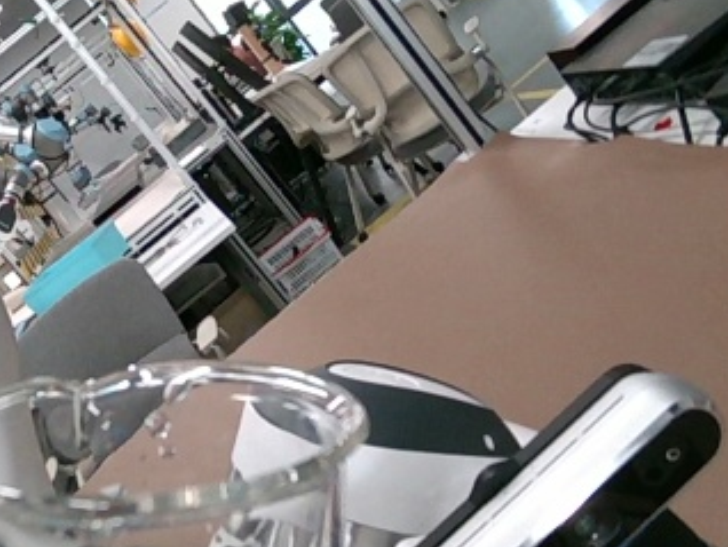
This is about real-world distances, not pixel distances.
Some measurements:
Distance of the point at (594, 21) relative to the point at (470, 255)? Tell me briefly. Approximately 47.7 centimeters.
In this picture, how far from the camera is the point at (594, 21)? Tell me briefly. Somewhere near 130.7 centimeters.
Identify the one closer to the camera: the point at (504, 477) or the point at (399, 268). Tell me briefly. The point at (504, 477), it seems.
Less than 80 centimeters between the lens and the point at (470, 255)? Write 1 for yes and 0 for no. 0
